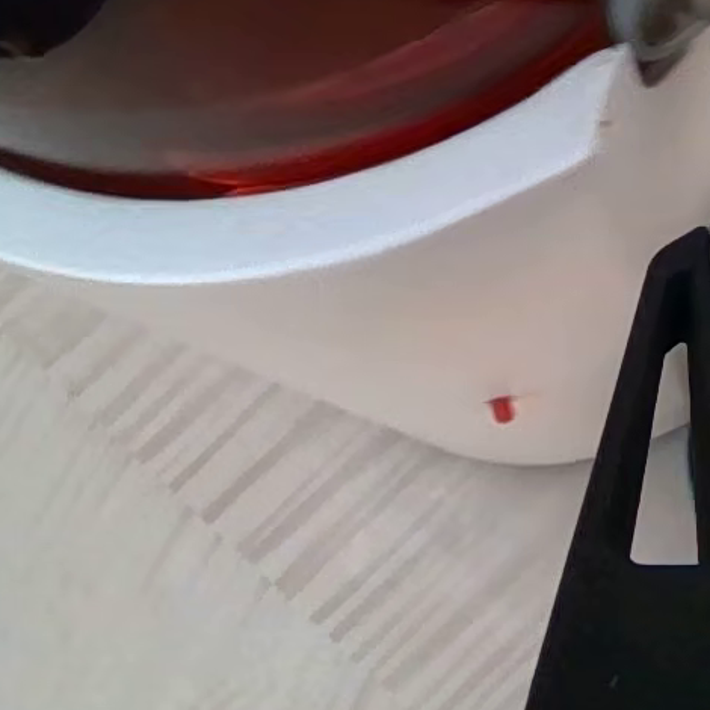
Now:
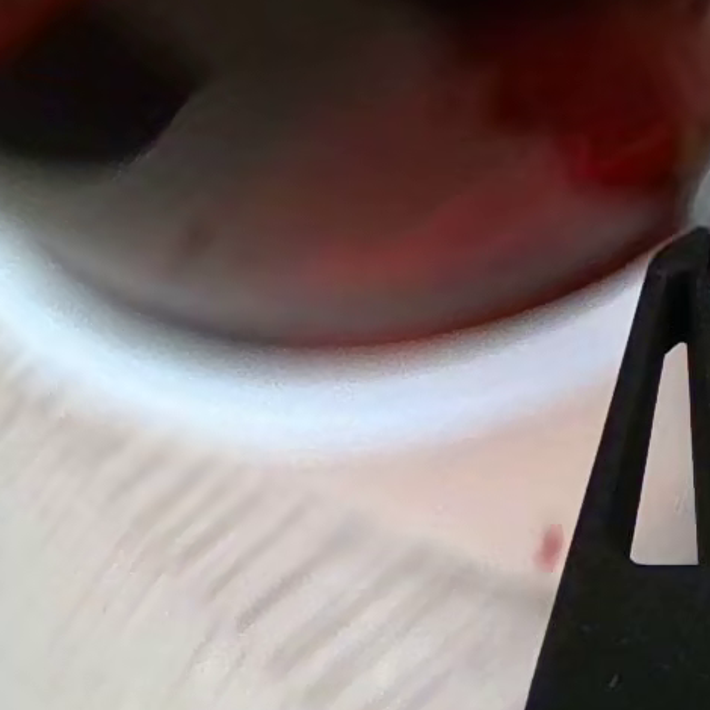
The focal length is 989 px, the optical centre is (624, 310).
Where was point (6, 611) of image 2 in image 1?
out of view
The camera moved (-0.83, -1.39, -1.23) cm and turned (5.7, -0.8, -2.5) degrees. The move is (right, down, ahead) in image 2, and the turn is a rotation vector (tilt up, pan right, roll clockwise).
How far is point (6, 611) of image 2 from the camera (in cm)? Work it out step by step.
In image 1: out of view, so can't triangulate
Estimated depth ≈ 40.2 cm
